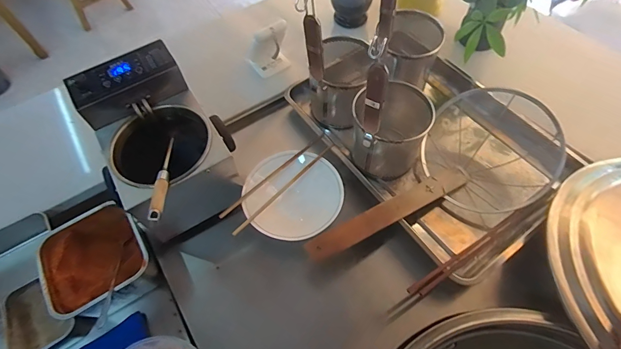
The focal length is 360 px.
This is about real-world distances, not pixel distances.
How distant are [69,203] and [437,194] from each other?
2.364 ft

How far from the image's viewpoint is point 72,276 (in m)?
0.582

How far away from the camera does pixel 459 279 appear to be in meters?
0.633

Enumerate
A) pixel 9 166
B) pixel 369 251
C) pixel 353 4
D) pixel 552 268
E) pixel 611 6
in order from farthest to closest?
pixel 611 6 > pixel 9 166 > pixel 353 4 > pixel 369 251 > pixel 552 268

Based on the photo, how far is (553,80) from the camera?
1325 millimetres

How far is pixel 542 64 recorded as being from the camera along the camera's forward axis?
1342 millimetres

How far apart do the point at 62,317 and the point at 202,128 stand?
0.360 m

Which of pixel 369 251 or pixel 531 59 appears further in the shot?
pixel 531 59

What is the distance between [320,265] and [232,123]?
14.92 inches

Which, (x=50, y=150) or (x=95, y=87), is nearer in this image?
(x=95, y=87)

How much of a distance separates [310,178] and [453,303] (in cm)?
37.9

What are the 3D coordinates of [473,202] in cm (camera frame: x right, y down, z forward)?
(33.2, 5.8, 73.3)

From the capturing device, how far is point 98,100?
60.4 cm

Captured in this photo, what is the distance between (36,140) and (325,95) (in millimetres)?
886

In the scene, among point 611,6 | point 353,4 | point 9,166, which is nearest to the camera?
point 353,4

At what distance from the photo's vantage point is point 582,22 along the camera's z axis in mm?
1310

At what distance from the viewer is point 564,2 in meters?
1.448

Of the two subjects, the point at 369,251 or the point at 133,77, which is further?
the point at 369,251

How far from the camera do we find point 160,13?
198.0 centimetres

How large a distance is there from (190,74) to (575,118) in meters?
1.343

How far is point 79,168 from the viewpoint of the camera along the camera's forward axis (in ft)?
4.082

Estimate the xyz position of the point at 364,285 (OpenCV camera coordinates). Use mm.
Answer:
(110, 230, 742)

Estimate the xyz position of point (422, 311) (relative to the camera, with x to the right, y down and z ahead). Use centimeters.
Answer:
(22.5, 27.6, 72.5)
